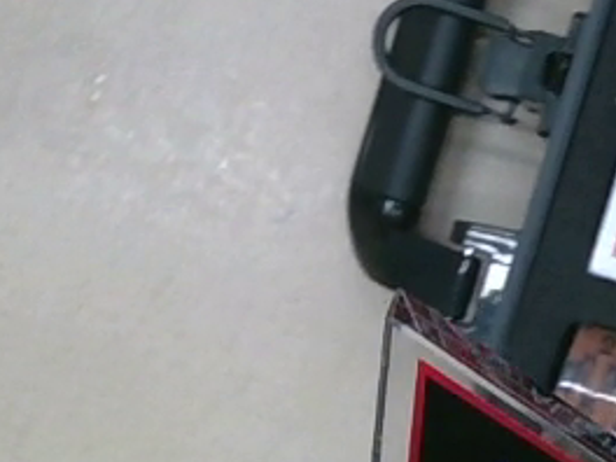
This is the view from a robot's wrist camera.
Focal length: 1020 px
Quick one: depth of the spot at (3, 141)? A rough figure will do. 14 inches
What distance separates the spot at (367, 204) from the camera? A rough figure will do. 12 inches
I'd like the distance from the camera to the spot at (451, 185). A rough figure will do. 13 inches
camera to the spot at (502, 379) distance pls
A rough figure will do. 5 inches
